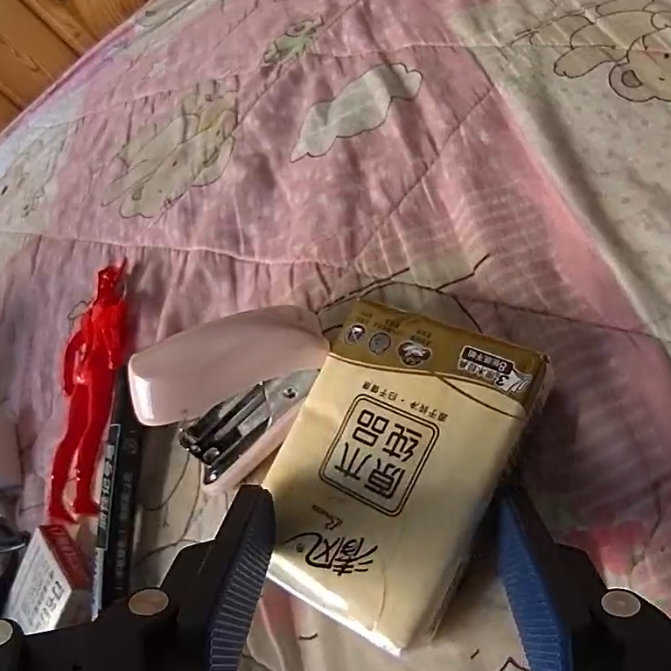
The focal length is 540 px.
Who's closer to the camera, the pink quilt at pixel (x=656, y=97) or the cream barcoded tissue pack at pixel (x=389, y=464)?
cream barcoded tissue pack

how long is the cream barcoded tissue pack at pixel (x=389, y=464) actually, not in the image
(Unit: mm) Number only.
73

